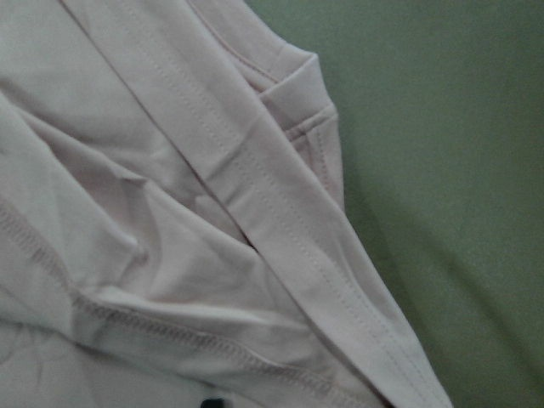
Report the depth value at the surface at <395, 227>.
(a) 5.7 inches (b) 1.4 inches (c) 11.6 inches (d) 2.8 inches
(a)

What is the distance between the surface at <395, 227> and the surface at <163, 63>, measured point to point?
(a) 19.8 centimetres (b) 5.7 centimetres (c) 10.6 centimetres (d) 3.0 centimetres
(c)

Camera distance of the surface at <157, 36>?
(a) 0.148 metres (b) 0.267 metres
(a)

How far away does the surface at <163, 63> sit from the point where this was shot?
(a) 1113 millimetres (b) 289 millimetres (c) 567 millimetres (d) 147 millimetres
(d)

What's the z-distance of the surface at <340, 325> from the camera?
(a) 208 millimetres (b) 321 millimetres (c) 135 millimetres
(c)

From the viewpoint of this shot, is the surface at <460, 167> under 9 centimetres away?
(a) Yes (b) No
(b)

